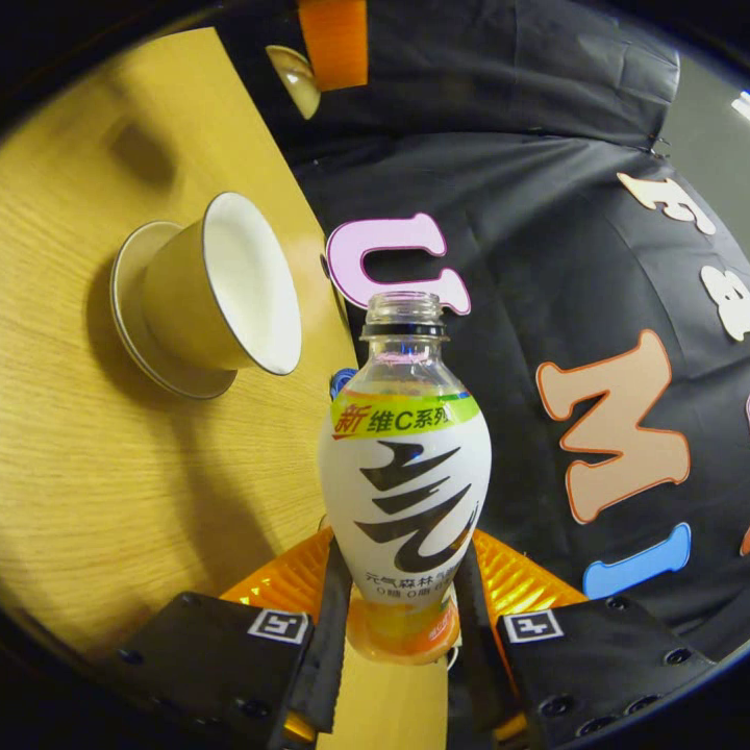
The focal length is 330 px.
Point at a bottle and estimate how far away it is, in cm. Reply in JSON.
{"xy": [402, 446], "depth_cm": 8.0}
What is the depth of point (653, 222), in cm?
61.9
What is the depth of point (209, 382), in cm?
10.3
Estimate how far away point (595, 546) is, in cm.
50.2
